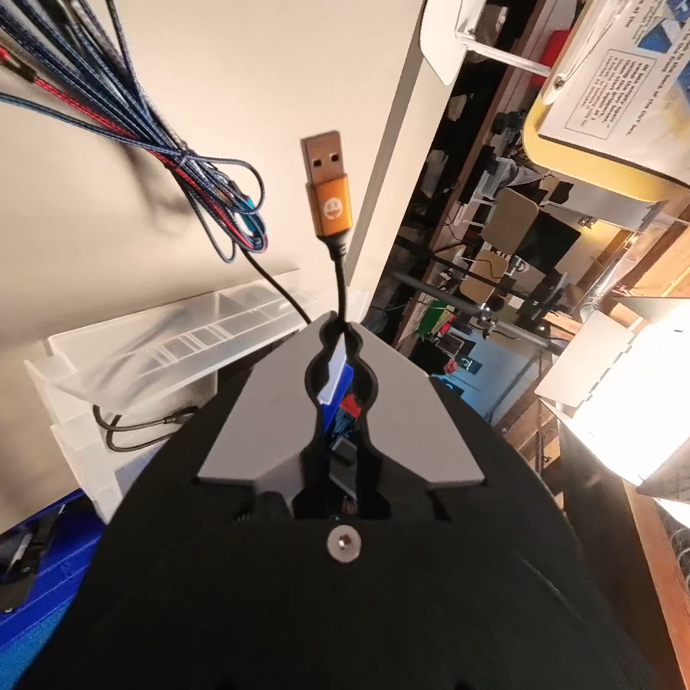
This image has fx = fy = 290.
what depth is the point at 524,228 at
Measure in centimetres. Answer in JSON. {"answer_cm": 153.3}
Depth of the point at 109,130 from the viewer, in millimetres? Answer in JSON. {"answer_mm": 157}
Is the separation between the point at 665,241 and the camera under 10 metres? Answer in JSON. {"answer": true}
